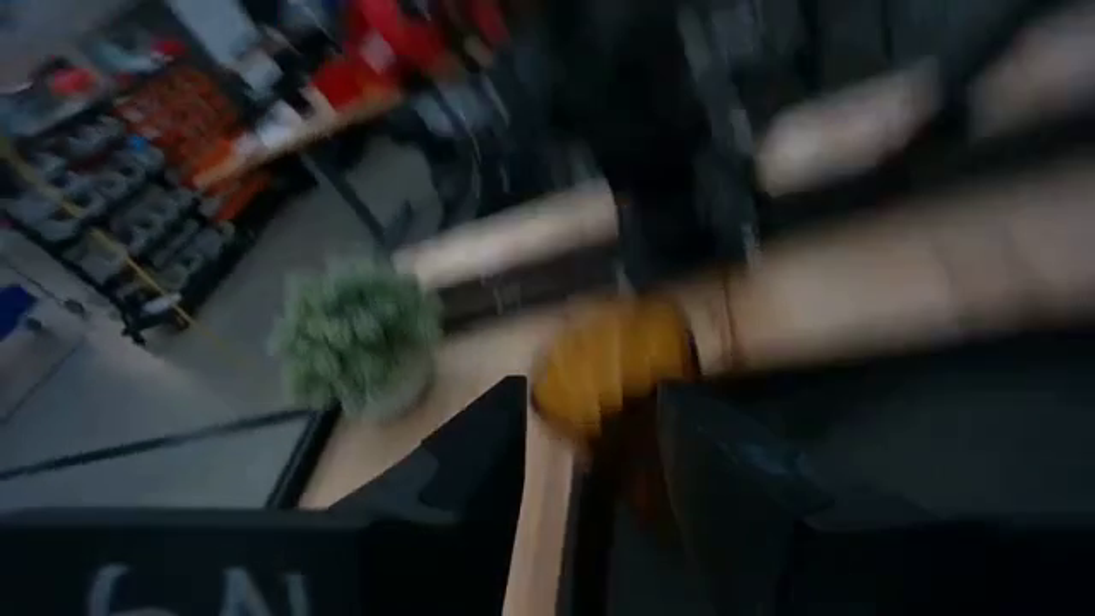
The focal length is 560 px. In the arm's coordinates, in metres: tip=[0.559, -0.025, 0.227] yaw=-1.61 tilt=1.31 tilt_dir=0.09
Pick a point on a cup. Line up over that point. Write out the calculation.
Cup: pixel (616, 361)
Spot straight below the gripper: below the picture
Gap right in the picture ≈ -0.025 m
Gap up in the picture ≈ 0.134 m
Picture right, in the arm's axes = (cos(yaw), sin(yaw)) = (cos(-1.61), sin(-1.61)) = (-0.039, -0.999)
Picture up, in the arm's axes = (-sin(yaw), cos(yaw)) = (0.999, -0.039)
Move = gap right × picture right + gap up × picture up = -0.025 × (-0.039, -0.999) + 0.134 × (0.999, -0.039) = (0.135, 0.020) m
Target = tip + move = (0.559, -0.025) + (0.135, 0.020) = (0.694, -0.005) m
Distance to move = √(0.135² + 0.020²) = 0.136 m
Lined up before the move (within 0.02 m)? 0.136 ≥ 0.02, so no
